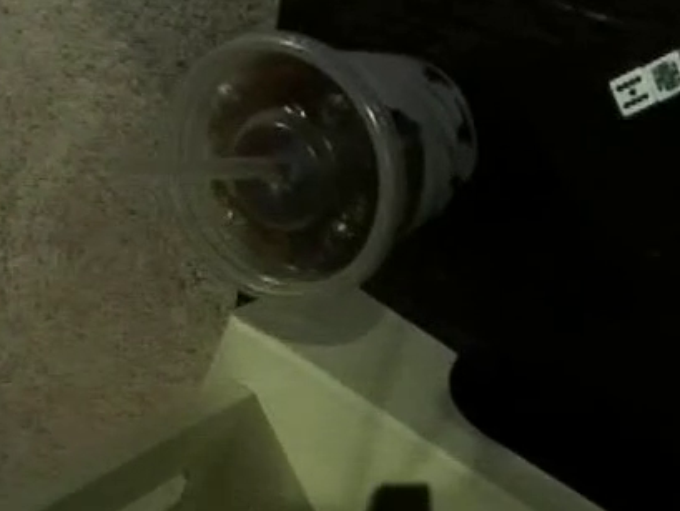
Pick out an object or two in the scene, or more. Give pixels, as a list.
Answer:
- clear cup (296, 175)

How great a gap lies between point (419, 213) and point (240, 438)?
0.141 meters

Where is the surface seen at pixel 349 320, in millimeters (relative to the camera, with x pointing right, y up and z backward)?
(6, -30, -572)

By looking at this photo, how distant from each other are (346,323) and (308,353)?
4.1cm

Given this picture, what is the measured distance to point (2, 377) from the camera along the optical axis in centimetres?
137.1

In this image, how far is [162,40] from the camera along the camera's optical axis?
117.3 centimetres

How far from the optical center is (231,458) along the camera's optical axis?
1.743 feet

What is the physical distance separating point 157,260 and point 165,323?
0.212 feet

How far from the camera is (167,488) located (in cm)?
49.7

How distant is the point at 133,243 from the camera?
124.9 cm

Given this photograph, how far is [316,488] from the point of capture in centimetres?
54.0

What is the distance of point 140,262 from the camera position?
125.1 centimetres

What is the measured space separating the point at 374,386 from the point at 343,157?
136 mm

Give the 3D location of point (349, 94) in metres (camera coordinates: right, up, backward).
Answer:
(0.004, 0.052, -0.407)

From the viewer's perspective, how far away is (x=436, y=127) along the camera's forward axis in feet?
1.492
